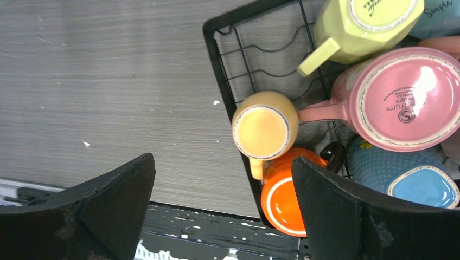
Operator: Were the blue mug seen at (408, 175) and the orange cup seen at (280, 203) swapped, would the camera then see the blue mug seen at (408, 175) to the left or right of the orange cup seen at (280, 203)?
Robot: left
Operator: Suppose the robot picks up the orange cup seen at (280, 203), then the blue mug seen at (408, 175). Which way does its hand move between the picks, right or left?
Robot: right
